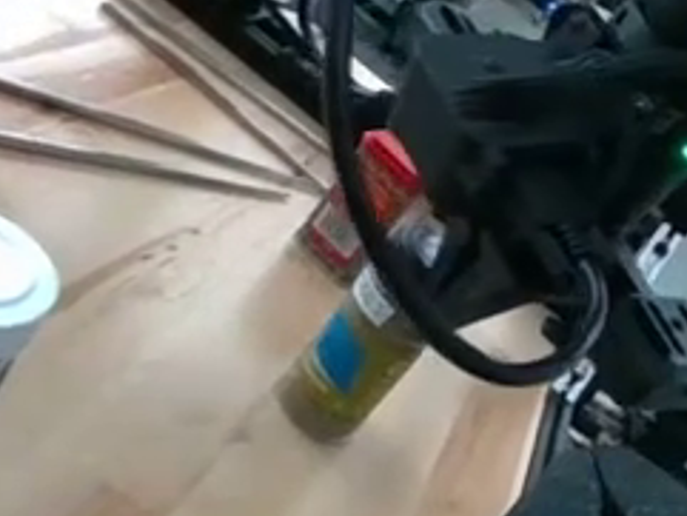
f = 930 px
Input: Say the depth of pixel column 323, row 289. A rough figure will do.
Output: 55 centimetres
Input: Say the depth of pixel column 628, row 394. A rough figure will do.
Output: 29 centimetres
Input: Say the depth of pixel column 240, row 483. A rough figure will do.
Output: 39 centimetres
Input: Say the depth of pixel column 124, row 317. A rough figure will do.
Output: 43 centimetres
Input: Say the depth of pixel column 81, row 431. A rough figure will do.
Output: 37 centimetres
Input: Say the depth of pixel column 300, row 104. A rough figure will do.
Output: 73 centimetres
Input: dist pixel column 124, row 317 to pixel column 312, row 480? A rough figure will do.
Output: 11 centimetres
